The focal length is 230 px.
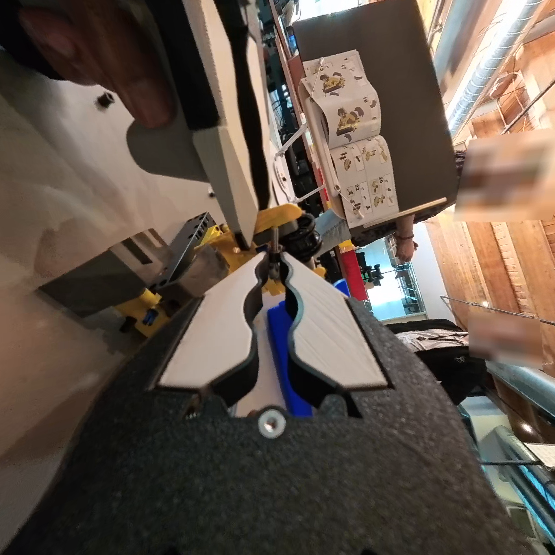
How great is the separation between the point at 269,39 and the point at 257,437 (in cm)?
314.3

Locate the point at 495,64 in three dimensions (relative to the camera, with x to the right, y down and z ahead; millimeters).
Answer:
(2266, -2209, 2419)

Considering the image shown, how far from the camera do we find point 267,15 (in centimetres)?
208.8

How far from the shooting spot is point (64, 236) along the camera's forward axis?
124 mm

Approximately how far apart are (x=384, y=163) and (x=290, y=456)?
0.604 metres

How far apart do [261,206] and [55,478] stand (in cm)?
15.4

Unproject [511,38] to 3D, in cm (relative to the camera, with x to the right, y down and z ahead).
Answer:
(217.0, -221.8, 215.6)

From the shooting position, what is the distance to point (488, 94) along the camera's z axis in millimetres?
3405

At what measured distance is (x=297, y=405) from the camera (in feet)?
1.058

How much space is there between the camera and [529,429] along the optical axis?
4692 millimetres

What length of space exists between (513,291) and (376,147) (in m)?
5.910

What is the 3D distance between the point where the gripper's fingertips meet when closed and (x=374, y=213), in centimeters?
47.0

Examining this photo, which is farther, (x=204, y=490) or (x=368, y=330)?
(x=368, y=330)

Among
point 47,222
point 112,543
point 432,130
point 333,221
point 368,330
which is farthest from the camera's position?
point 333,221

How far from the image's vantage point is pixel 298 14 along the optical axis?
13.129ft

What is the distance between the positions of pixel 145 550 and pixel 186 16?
12.8cm

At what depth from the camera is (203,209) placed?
0.257m

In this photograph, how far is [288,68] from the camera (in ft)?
5.991

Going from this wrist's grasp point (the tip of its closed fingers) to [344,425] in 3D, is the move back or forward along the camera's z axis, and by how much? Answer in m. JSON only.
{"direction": "back", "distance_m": 0.101}

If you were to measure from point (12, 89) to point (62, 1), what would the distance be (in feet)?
0.211

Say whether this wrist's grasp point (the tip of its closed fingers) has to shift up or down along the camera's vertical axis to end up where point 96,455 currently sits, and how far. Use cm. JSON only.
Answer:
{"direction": "down", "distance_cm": 5.3}

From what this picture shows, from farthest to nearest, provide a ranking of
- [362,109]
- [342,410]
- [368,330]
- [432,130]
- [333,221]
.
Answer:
[333,221] → [432,130] → [362,109] → [368,330] → [342,410]

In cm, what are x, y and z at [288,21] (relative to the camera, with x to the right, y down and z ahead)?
(16.1, -380.1, 345.4)

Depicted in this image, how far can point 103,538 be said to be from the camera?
3.8 cm

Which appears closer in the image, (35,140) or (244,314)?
(244,314)

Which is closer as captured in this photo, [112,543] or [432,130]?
[112,543]

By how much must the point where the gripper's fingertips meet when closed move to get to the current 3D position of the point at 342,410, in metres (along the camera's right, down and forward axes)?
(0.016, 0.048, -0.095)
